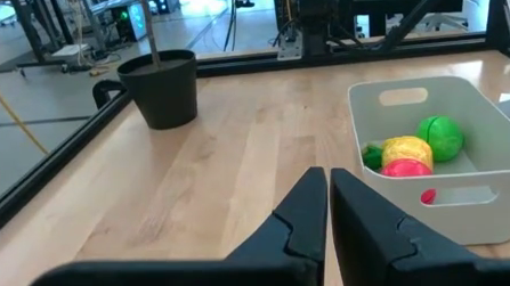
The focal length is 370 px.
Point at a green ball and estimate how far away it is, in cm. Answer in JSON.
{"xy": [438, 130], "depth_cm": 39.8}
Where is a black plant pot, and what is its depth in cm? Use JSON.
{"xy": [162, 89], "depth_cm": 53.4}
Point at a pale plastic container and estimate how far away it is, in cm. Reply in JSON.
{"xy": [482, 182], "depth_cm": 26.9}
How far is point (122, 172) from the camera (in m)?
0.48
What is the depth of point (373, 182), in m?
0.29
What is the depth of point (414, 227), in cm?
7.0
